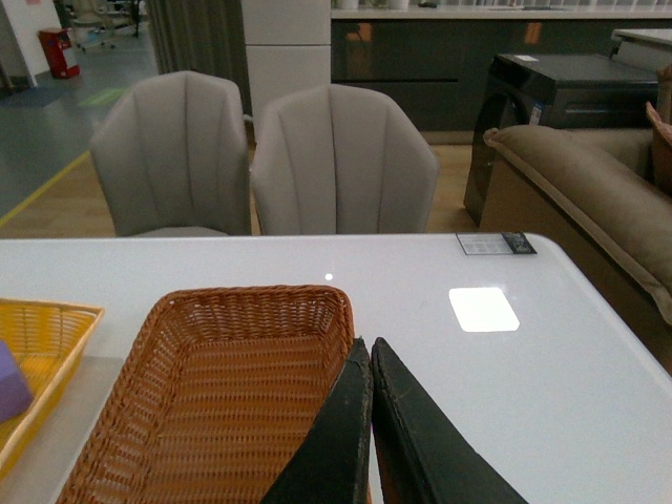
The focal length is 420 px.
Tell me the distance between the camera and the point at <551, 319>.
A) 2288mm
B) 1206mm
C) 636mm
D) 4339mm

C

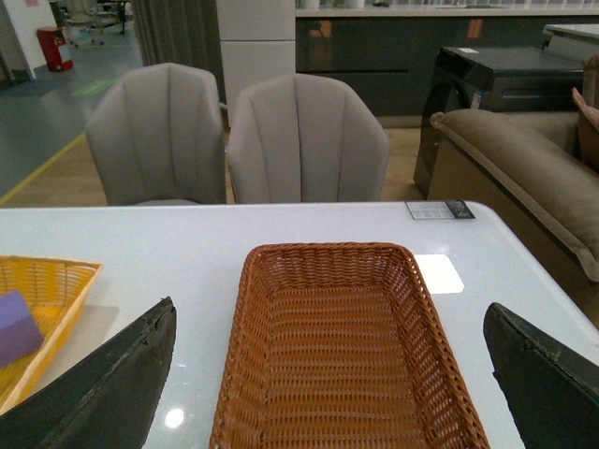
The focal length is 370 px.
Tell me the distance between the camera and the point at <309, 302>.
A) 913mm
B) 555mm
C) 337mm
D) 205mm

B

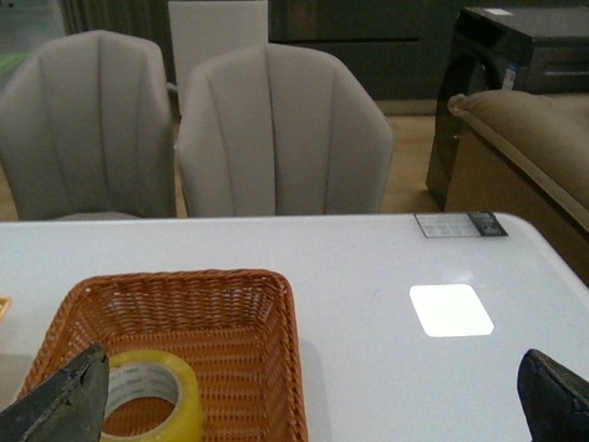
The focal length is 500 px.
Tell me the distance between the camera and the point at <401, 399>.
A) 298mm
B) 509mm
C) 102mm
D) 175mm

B

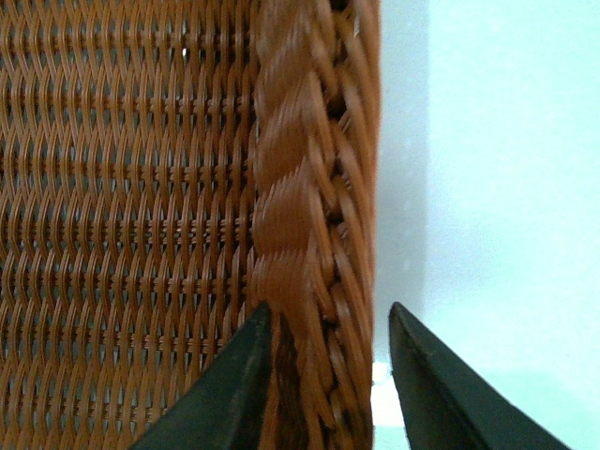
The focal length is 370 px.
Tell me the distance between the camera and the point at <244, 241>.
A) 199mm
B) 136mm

B

